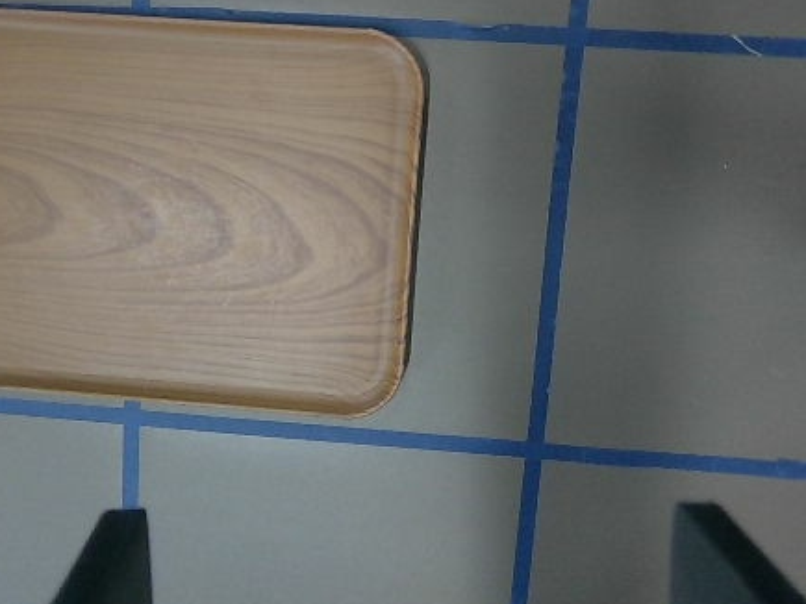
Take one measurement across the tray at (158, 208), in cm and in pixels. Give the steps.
Actual size ≈ 22.4 cm
Opposite edges: (136, 394), (158, 19)
Size in pixels = √((158 − 136)² + (394 − 19)²) = 376 px
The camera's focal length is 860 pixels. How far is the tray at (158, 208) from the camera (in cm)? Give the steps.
Depth = focal length × actual size ÷ size in pixels = 860 × 22.4 ÷ 376 = 51.2 cm
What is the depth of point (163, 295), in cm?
51.2
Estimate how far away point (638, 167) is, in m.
0.48
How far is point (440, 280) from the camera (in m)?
0.50
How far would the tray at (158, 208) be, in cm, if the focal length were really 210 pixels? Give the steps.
Depth = focal length × actual size ÷ size in pixels = 210 × 22.4 ÷ 376 = 12.5 cm
